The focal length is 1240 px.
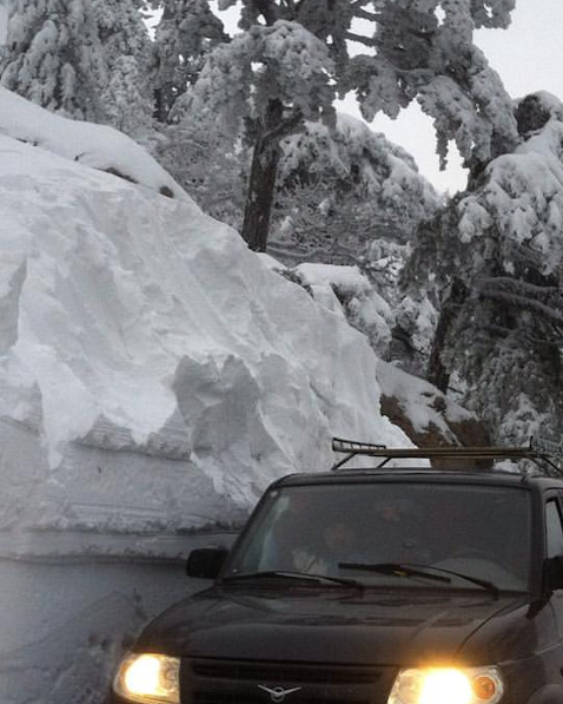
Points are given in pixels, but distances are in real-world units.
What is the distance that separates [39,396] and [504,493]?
7.38 feet

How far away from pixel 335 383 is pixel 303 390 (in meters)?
1.79

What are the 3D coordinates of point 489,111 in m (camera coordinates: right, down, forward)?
(3.35, -3.87, 19.90)

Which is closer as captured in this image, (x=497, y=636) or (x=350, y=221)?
(x=497, y=636)

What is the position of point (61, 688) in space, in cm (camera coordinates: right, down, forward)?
(-102, 156, 579)

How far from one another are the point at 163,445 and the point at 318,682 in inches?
91.4

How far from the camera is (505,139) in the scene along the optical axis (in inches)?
806

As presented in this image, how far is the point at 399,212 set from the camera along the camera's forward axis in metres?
20.4

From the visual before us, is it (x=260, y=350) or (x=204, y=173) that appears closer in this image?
(x=260, y=350)

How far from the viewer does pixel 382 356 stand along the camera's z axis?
21493 mm

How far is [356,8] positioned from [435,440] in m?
7.07

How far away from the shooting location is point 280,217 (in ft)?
75.8

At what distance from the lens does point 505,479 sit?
5968 mm

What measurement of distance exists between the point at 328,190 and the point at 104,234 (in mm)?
12757

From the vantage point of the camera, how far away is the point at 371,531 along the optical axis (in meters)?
5.84

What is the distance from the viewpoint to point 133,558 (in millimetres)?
6462

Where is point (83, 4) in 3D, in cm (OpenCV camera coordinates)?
(-508, -889, 3153)

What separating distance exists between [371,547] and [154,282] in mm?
2979

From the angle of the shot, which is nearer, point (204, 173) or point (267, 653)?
point (267, 653)

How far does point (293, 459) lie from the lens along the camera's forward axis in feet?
28.4

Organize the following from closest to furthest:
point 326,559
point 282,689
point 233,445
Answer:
point 282,689 → point 326,559 → point 233,445

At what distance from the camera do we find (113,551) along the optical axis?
20.6ft

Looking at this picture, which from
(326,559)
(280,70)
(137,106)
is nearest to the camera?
(326,559)
